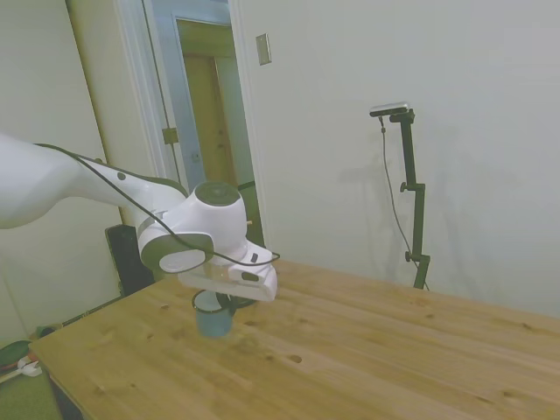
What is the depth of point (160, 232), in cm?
50.9
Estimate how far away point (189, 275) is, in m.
0.672
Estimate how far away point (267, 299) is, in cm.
66.3
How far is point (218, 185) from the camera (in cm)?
54.8
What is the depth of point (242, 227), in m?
0.563
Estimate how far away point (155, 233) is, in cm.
50.9
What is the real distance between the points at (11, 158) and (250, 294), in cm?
43.3
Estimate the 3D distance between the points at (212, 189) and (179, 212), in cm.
6.0
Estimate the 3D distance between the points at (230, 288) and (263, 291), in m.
0.068
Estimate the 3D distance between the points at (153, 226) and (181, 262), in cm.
6.9
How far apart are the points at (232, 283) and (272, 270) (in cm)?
8.2
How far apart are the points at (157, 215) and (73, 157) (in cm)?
13.9
